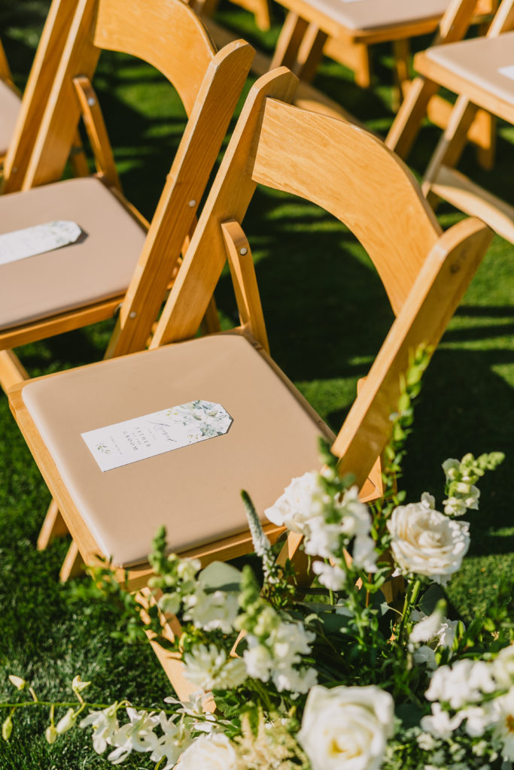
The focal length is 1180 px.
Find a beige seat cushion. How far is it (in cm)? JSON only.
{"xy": [184, 471], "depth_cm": 151.6}
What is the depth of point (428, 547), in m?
1.16
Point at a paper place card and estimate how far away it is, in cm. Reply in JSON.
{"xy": [156, 434], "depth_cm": 156.2}
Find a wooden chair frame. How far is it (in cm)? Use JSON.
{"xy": [379, 230], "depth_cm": 144.7}
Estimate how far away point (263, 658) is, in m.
1.11
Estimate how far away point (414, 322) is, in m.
1.35
